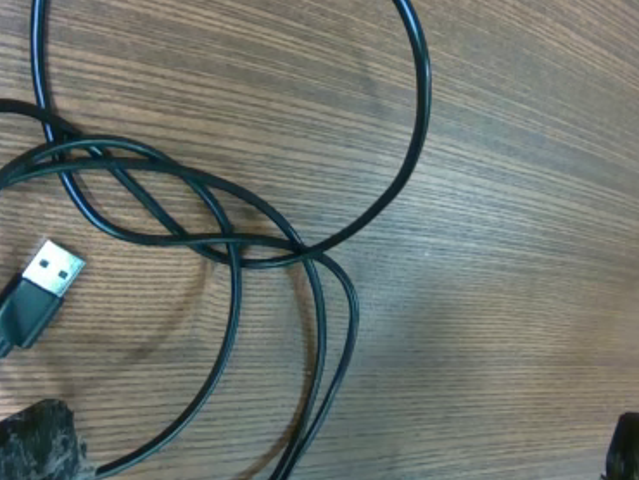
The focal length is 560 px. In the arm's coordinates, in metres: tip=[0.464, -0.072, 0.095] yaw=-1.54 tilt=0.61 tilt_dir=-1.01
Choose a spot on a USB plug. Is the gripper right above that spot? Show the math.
USB plug: at (21, 313)
Spot straight below the gripper: (178, 291)
Error right in the image ≈ -0.046 m
Error up in the image ≈ 0.001 m
Image right, in the arm's axes = (cos(yaw), sin(yaw)) = (cos(-1.54), sin(-1.54)) = (0.031, -1.000)
Image up, in the arm's axes = (-sin(yaw), cos(yaw)) = (1.000, 0.031)
Move = error right * image right + error up * image up = -0.046 * (0.031, -1.000) + 0.001 * (1.000, 0.031) = (0.000, 0.046) m
Target = tip + move = (0.464, -0.072) + (0.000, 0.046) = (0.464, -0.026) m
Distance to move = sqrt(0.000^2 + 0.046^2) = 0.046 m
Lined up (within 0.02 m)? 0.046 >= 0.02, so no
